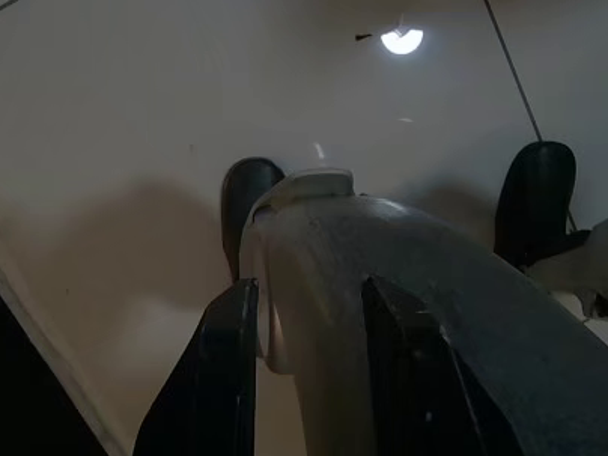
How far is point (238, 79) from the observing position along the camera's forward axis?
1.950 ft

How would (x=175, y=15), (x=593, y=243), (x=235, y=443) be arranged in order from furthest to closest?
(x=175, y=15), (x=593, y=243), (x=235, y=443)

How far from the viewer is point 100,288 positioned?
61.7 centimetres

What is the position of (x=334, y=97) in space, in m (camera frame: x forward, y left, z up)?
(0.610, -0.030, 0.129)

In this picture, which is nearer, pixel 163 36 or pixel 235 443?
pixel 235 443

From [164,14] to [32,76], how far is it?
138mm

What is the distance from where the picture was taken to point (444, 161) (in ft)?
2.094

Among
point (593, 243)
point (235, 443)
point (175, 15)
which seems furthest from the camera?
point (175, 15)

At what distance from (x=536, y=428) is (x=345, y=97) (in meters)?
0.525

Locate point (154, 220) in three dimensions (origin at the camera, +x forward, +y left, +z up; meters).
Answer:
(0.610, 0.150, 0.007)

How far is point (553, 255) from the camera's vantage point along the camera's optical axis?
1.902 feet

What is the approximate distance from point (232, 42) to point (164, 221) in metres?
0.187

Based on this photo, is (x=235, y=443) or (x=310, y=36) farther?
(x=310, y=36)

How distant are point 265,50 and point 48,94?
0.693ft

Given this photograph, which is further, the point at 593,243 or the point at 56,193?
the point at 56,193

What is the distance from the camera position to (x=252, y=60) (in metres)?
0.593

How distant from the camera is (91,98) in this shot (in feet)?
1.908

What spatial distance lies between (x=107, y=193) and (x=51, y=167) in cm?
5.8

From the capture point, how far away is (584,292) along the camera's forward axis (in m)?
0.529

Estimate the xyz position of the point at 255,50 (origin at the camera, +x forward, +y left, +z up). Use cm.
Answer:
(59.2, 4.7, 17.0)

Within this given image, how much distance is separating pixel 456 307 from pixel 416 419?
0.234 feet

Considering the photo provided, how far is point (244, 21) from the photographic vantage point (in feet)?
1.920

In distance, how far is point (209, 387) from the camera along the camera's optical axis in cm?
8.0
